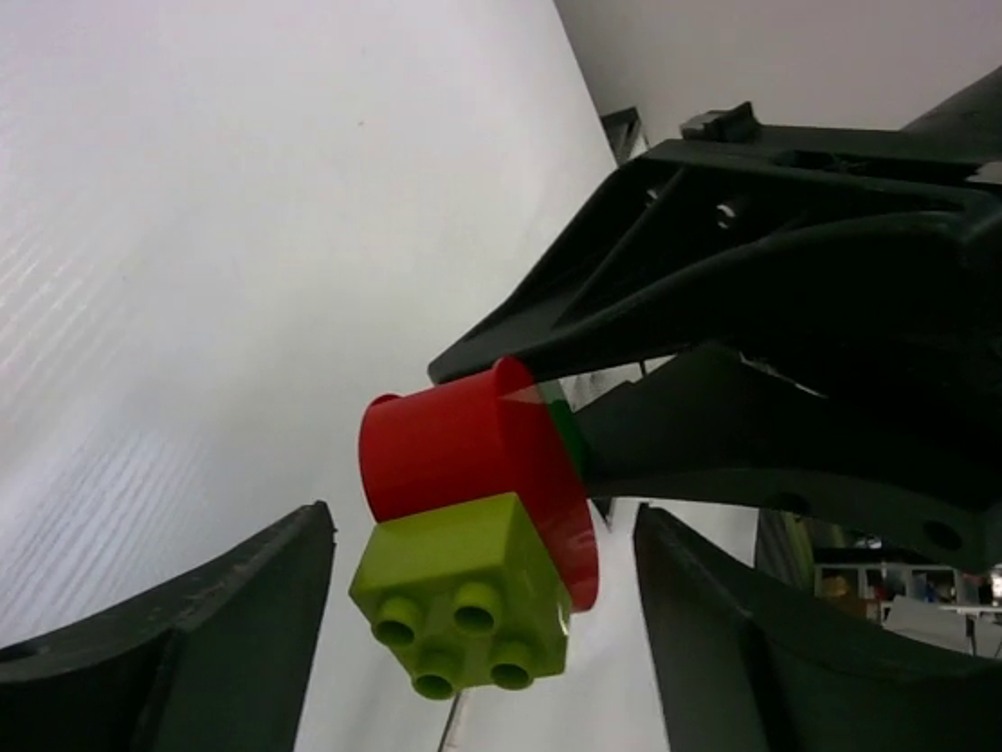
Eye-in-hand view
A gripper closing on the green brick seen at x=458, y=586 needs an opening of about 3.9 cm.
